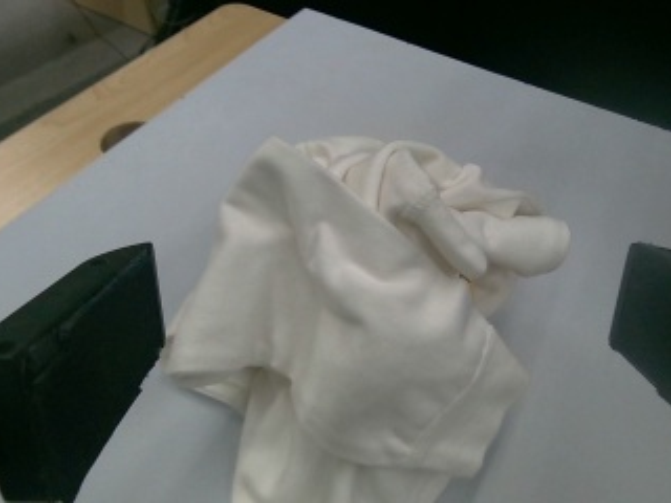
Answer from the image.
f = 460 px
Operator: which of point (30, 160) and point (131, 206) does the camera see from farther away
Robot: Point (30, 160)
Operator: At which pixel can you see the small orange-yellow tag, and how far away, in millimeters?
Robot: No small orange-yellow tag in view
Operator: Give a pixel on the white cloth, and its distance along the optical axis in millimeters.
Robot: (355, 336), 172 mm
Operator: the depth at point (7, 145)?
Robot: 378 mm
